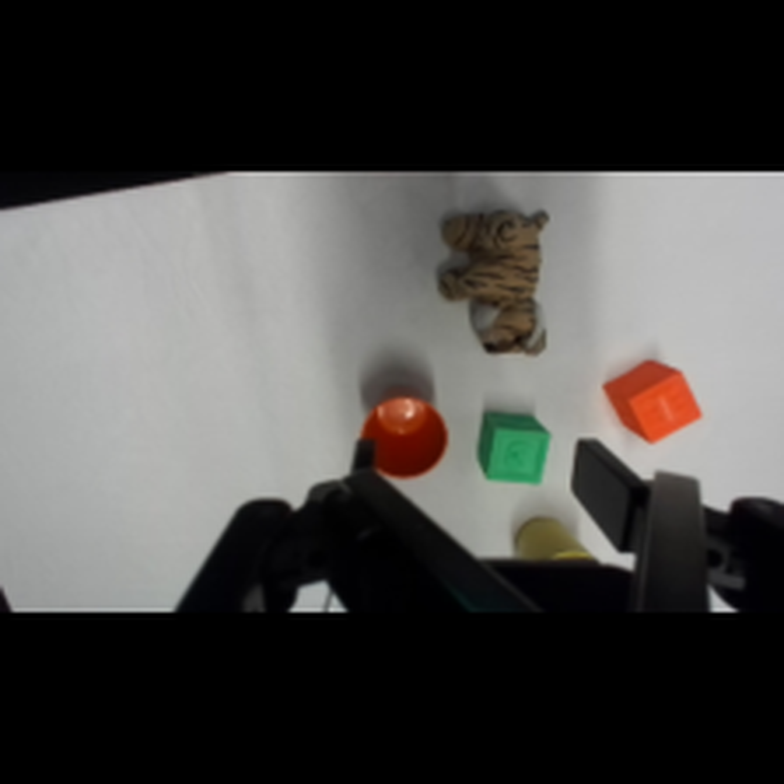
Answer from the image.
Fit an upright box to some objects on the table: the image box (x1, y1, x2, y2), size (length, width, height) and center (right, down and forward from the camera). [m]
- tiger figurine: [441, 214, 550, 357], [0.130, 0.087, 0.053], [0.094, -0.098, 0.402] m
- orange block: [606, 360, 704, 444], [0.064, 0.061, 0.052], [0.258, 0.007, 0.430] m
- green block: [480, 413, 550, 486], [0.065, 0.062, 0.049], [0.123, 0.056, 0.445] m
- orange cup: [360, 399, 448, 480], [0.079, 0.060, 0.065], [0.014, 0.044, 0.433] m

